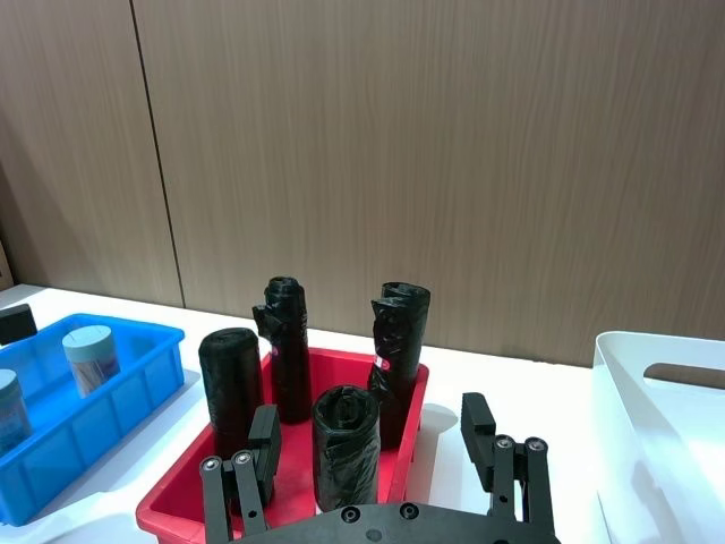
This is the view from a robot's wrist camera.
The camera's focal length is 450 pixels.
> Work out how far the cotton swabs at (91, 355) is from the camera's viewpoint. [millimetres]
The cotton swabs at (91, 355) sits about 490 millimetres away.
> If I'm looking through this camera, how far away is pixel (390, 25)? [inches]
It's 20.1 inches away.
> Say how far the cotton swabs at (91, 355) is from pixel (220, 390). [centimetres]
25.0 centimetres or so.
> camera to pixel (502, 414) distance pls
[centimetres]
That's 50.1 centimetres.
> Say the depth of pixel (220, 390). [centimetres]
That's 33.2 centimetres.
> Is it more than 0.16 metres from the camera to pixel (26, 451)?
Yep.
